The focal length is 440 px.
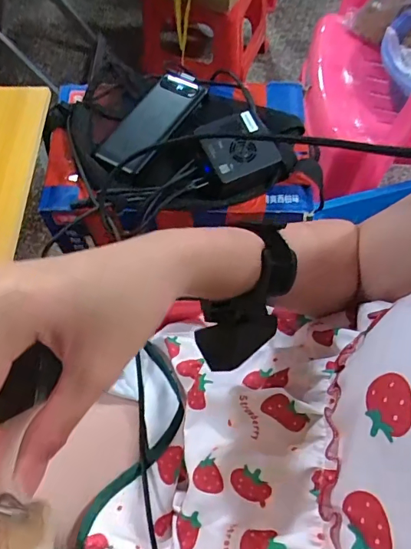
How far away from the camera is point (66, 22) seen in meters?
1.47

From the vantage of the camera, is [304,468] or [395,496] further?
[304,468]

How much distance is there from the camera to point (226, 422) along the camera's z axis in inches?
13.50

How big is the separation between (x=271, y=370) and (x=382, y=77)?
0.79m

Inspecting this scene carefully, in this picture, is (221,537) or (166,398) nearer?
(221,537)

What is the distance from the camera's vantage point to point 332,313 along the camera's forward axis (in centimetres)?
37.5

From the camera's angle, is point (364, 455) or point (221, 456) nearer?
point (364, 455)

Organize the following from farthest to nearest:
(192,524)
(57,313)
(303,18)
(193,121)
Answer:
1. (303,18)
2. (193,121)
3. (192,524)
4. (57,313)

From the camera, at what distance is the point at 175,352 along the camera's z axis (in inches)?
17.30

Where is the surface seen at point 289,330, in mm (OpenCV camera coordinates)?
(78, 52, 412)

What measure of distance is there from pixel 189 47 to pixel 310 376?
143.9 centimetres

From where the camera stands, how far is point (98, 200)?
0.51 metres

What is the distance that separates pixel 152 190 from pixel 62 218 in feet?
0.39

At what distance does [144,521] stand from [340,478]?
0.804 feet

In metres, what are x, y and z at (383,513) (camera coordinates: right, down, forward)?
(0.083, 0.112, 0.211)

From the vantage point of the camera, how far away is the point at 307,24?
58.15 inches

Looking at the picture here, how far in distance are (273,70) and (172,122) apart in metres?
0.92

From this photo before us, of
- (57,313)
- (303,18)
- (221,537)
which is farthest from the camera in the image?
(303,18)

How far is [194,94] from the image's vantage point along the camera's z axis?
1.818 ft

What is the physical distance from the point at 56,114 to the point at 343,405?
51.3cm

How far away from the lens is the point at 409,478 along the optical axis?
197 mm

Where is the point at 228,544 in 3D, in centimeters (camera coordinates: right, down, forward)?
(1.5, 17.6, 29.0)

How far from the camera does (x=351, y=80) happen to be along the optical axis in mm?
939
